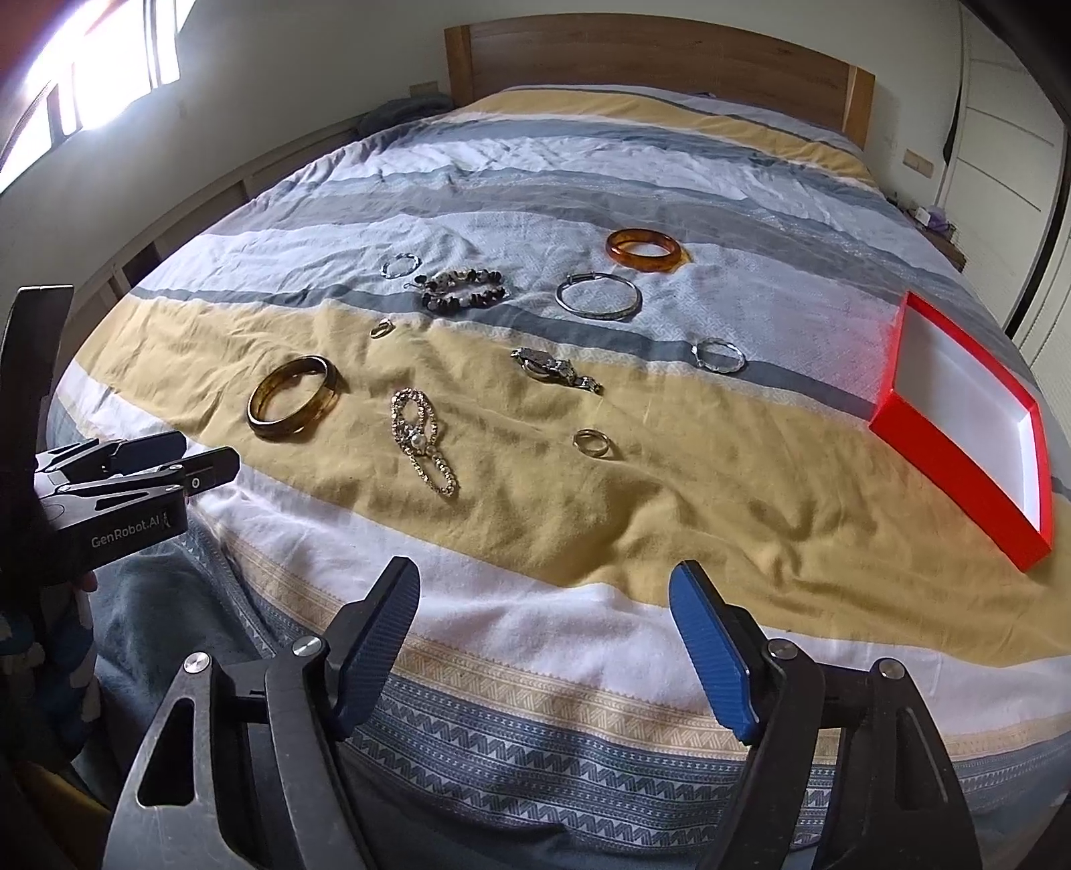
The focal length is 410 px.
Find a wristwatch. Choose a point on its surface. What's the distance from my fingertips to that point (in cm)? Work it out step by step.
Where the fingertips would meet: at (548, 570), depth ≈ 12.9 cm
Wristwatch: at (556, 369), depth ≈ 26.7 cm
Forward = object depth - fingertip depth = 26.7 - 12.9 = 13.8 cm
Right of the fingertips ≈ 0.7 cm
Down from the fingertips ≈ -9.4 cm
Straight-line distance = sqrt(forward^2 + right^2 + down^2) = sqrt(13.8^2 + 0.7^2 + (-9.4)^2) = 16.7 cm
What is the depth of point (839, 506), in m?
0.193
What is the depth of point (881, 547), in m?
0.175
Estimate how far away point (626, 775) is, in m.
0.122
